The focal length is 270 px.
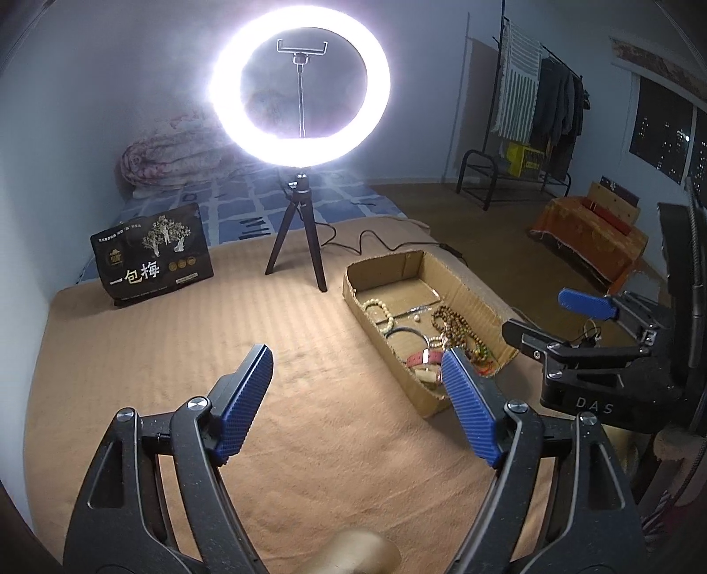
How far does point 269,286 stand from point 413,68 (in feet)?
5.956

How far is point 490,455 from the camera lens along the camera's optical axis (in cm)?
6.3

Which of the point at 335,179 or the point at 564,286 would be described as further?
the point at 564,286

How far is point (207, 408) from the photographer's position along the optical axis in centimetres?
7.1

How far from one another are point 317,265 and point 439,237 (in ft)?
3.437

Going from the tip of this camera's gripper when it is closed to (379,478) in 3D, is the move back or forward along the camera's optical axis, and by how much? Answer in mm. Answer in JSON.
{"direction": "forward", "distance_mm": 107}

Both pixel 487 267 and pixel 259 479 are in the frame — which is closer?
pixel 259 479

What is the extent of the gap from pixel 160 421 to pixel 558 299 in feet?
0.907

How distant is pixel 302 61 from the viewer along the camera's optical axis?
282 millimetres

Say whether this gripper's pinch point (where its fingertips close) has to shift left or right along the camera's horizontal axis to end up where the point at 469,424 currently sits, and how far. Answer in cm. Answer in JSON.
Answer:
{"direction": "right", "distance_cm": 4.2}

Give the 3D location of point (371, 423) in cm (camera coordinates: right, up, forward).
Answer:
(2.0, -17.4, 29.3)

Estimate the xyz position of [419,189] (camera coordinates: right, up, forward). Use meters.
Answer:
(0.482, 0.664, 1.925)

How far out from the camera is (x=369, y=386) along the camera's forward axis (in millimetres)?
335

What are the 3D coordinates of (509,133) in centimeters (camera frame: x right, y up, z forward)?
(113.2, 106.1, 154.4)

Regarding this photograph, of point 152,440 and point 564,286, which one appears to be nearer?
point 152,440

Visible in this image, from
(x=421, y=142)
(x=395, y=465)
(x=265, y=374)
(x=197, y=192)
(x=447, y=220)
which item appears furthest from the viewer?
(x=421, y=142)

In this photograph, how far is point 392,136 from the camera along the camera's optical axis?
5.617 ft

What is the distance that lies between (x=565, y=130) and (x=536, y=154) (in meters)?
0.366

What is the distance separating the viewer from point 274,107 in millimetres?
325

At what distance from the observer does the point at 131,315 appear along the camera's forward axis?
376mm

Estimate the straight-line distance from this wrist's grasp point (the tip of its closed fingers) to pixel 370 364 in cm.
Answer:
24.8

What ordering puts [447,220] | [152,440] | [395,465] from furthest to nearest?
[447,220] → [395,465] → [152,440]

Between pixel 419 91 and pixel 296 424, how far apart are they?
201.9 centimetres

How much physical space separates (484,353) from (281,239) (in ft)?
1.282

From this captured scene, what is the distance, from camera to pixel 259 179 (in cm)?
97.8

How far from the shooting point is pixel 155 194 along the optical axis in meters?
0.860

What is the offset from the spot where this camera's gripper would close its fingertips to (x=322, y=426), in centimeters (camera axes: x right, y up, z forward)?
(-3.8, -14.0, 15.6)
